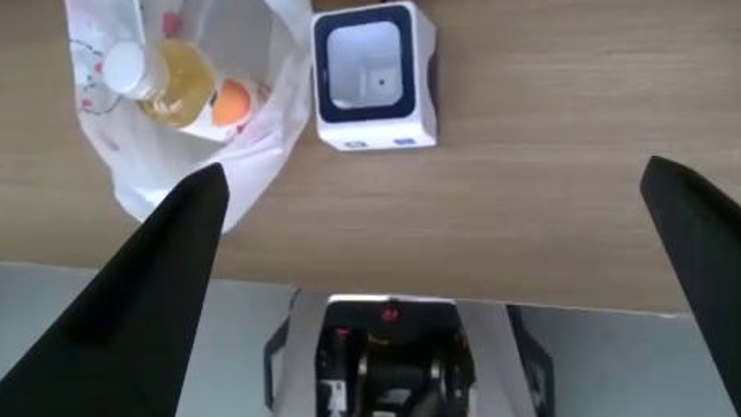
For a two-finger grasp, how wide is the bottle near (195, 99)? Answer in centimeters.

Approximately 6.2 centimeters

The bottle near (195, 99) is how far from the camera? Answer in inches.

Approximately 16.1 inches

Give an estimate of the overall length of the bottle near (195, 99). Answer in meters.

Approximately 0.113 meters

